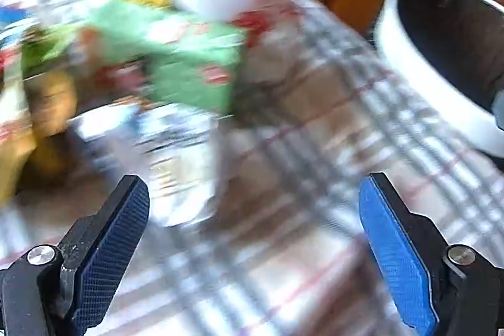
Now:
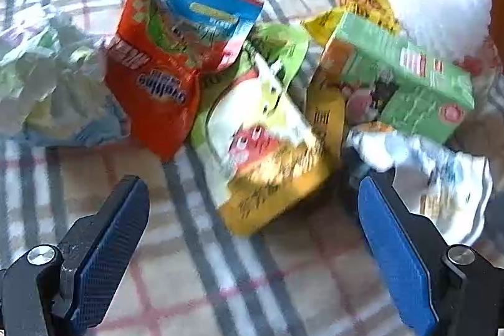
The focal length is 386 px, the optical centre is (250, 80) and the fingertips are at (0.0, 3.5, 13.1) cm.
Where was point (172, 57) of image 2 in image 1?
out of view
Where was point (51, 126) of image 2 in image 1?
out of view
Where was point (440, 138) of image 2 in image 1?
[207, 103]
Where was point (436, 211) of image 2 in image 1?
[171, 180]
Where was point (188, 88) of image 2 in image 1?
out of view
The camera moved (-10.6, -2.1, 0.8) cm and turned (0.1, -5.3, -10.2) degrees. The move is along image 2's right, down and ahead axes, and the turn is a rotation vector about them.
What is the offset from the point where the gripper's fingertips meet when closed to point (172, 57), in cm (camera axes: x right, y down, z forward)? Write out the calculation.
Match in image 1: out of view, so can't triangulate
Depth ≈ 17.7 cm
Right of the camera = (x - centre x) * depth / focal length = (172 - 250) * 17.7 / 386 = -3.6 cm
Down from the camera = (y - centre y) * depth / focal length = (57 - 80) * 17.7 / 386 = -1.1 cm
Offset = (right, down, depth) - fingertips = (-3.6, -1.1, 17.7) - (0.0, 3.5, 13.1) = (-3.6, -4.6, 4.6) cm
Would the fingertips close on that exact spot? no
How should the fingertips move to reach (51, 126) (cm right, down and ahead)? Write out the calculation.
Match in image 1: out of view, so can't triangulate
Depth ≈ 13.0 cm
Right of the camera ≈ -7.4 cm
Down from the camera ≈ 1.7 cm
Offset = (right, down, depth) - fingertips = (-7.4, 1.7, 13.0) - (0.0, 3.5, 13.1) = (-7.4, -1.8, -0.1) cm
Would the fingertips close on that exact spot? no
